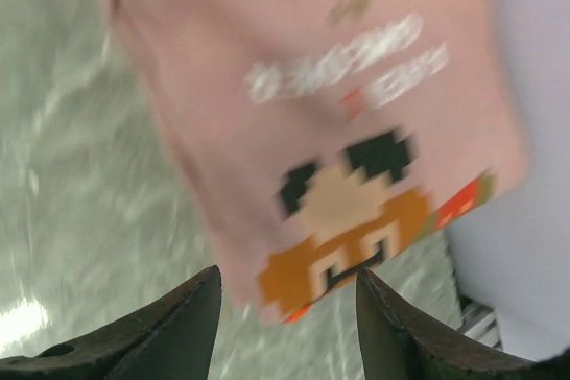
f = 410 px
In the approach direction, what's the distance between the fingertips and the pink t-shirt at pixel 336,119 in cm? A rough figure will do.

9 cm

Does reaching the pink t-shirt at pixel 336,119 mean moving the hand left or right?

right

